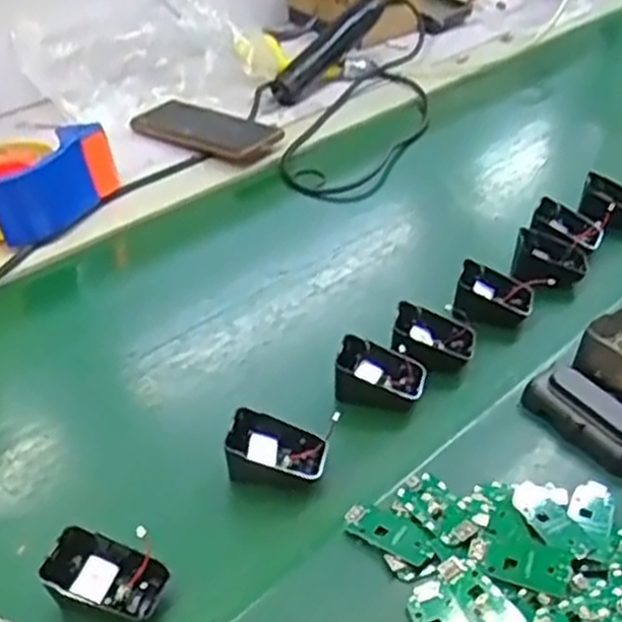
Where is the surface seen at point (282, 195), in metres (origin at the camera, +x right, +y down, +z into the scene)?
(-0.027, -0.112, 0.887)

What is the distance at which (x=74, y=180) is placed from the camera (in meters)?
0.808

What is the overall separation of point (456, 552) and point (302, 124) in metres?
0.660

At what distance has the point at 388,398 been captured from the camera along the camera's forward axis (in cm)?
60.0

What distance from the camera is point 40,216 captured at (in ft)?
2.629

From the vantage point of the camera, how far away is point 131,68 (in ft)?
3.411

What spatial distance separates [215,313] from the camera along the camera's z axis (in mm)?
701

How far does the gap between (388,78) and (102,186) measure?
1.548ft

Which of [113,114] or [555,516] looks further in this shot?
[113,114]

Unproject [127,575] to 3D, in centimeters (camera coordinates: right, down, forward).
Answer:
(-11.2, 16.3, 47.0)

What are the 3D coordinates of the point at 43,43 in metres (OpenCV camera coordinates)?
(-0.283, -0.273, 0.967)

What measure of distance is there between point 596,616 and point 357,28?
0.877 meters

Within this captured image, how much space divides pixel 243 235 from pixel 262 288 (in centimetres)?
13.9

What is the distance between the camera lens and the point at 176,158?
2.994ft

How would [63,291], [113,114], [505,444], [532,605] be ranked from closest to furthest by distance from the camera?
[532,605] < [505,444] < [63,291] < [113,114]

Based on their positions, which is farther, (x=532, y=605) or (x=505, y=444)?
(x=505, y=444)

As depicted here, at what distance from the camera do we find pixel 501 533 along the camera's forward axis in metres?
0.489

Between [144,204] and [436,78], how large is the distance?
48.6 cm

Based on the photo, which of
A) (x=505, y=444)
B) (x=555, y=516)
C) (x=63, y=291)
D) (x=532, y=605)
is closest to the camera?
(x=532, y=605)

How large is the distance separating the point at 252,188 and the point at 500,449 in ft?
1.419

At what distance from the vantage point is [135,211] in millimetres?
891

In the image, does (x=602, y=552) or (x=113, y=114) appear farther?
(x=113, y=114)

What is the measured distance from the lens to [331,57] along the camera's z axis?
3.599 ft
